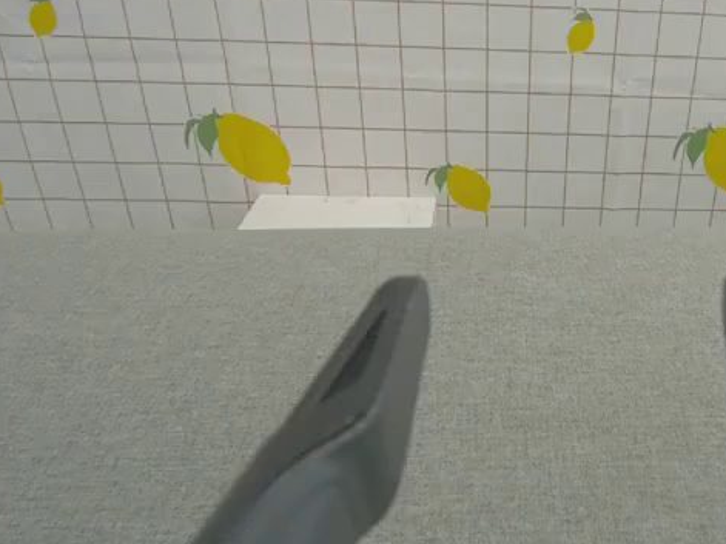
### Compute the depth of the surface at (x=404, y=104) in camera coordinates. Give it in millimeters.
913

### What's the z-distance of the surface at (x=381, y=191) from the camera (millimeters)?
980

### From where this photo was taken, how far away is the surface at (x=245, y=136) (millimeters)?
970

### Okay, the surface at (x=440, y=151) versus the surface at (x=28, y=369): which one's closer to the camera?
surface at (x=28, y=369)

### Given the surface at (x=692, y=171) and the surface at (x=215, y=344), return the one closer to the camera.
surface at (x=215, y=344)

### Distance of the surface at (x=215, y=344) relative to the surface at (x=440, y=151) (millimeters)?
634

